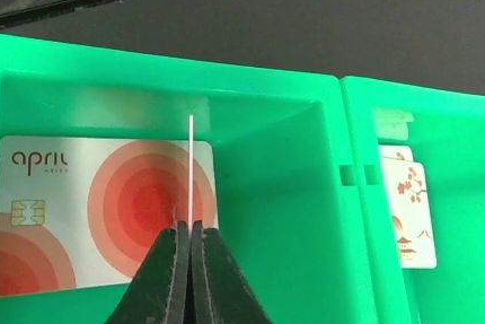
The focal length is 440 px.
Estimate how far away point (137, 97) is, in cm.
13.2
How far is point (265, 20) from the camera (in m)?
0.26
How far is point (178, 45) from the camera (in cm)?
22.4
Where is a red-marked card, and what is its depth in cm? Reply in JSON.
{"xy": [85, 204], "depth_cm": 16.3}
